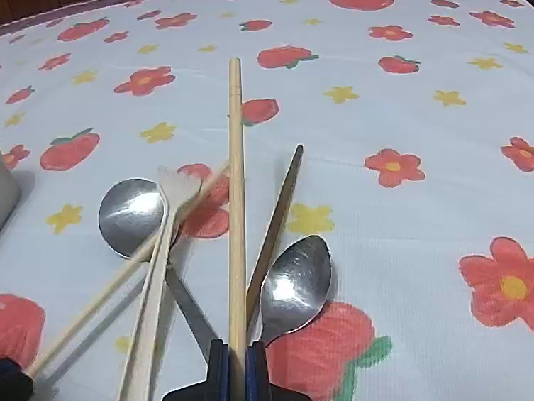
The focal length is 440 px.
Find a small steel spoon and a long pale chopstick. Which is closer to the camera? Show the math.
Small steel spoon: at (296, 286), depth ≈ 17.8 cm
Long pale chopstick: at (142, 254), depth ≈ 21.4 cm
Depths: 17.8 < 21.4
Closer: small steel spoon
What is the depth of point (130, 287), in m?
0.212
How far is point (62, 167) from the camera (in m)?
0.300
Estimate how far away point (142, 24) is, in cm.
50.4
